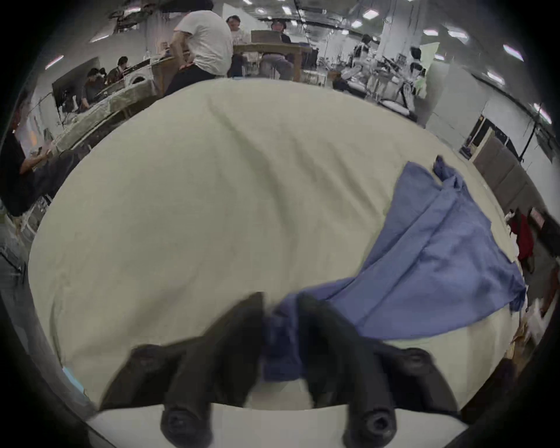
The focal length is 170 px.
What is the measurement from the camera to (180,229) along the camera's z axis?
14.8 cm

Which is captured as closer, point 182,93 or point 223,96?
point 223,96

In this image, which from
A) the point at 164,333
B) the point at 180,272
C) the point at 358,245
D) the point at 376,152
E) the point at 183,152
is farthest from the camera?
the point at 376,152

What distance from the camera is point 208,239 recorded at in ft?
0.475

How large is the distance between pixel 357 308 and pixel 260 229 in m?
0.122

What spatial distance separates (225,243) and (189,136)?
245 mm

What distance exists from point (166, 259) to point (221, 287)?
62mm

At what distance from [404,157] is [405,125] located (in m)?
0.450

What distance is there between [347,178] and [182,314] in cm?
24.4

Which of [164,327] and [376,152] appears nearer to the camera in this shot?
[164,327]

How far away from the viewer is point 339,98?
1.729 ft

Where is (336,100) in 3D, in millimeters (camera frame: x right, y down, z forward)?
(210, -466, 490)

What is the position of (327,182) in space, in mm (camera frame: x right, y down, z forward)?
(60, -54, 202)

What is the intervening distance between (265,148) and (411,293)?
28.0cm

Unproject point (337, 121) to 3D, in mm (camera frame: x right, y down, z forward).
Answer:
(139, -251, 341)

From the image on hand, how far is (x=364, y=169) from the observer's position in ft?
0.759

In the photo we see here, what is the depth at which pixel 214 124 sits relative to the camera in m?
0.279

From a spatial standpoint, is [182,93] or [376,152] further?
[182,93]

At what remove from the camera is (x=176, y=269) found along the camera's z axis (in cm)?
12.5

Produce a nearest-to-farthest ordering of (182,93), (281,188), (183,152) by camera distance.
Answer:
(281,188)
(183,152)
(182,93)

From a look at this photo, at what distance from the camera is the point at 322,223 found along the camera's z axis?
165 mm

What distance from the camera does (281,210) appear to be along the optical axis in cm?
17.1

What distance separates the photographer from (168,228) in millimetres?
146
